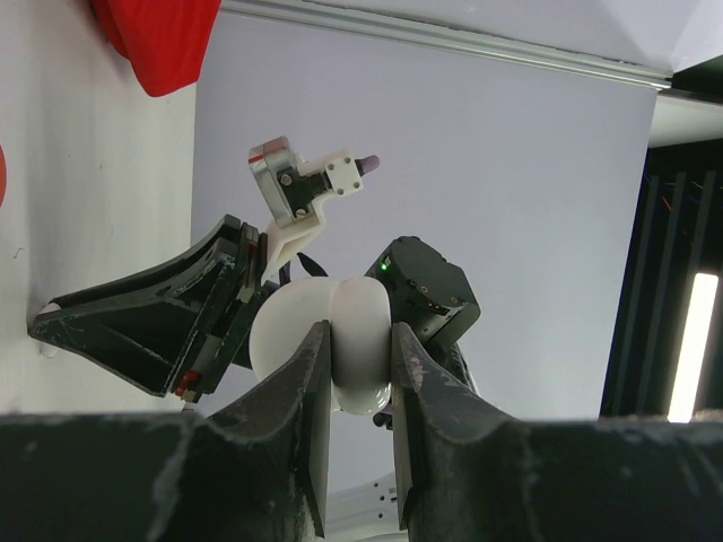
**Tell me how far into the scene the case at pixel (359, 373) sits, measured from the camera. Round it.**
0.14m.

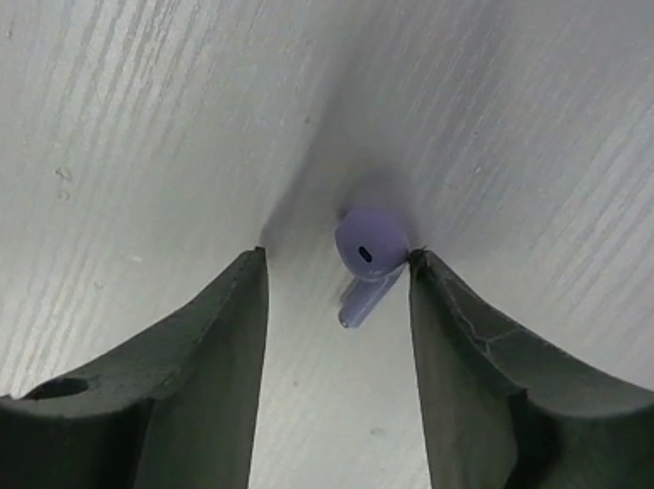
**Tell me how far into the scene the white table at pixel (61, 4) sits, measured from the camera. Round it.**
0.13m.

